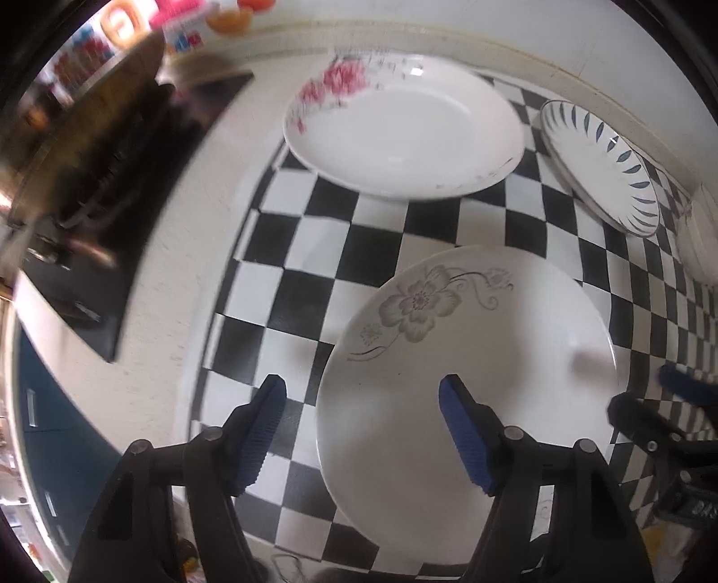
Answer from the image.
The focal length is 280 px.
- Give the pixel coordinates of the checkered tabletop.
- 313,268
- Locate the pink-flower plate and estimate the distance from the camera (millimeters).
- 404,125, 264 millimetres
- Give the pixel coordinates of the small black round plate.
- not found
